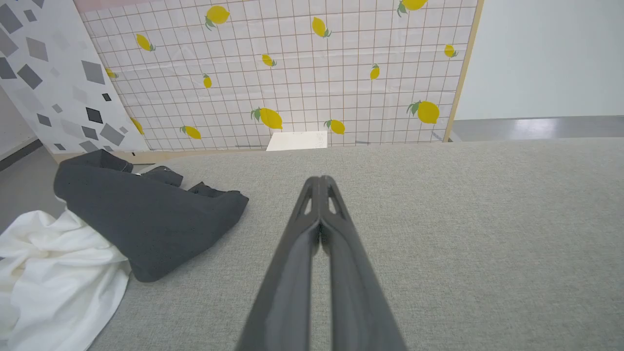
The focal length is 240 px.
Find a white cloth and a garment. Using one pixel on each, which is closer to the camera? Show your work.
White cloth: pixel (64, 267), depth ~ 19.3 cm
Garment: pixel (161, 221), depth ~ 22.5 cm
Depths: 19.3 < 22.5
Answer: white cloth
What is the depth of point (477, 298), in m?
0.197
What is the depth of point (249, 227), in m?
0.281
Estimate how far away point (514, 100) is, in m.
1.012
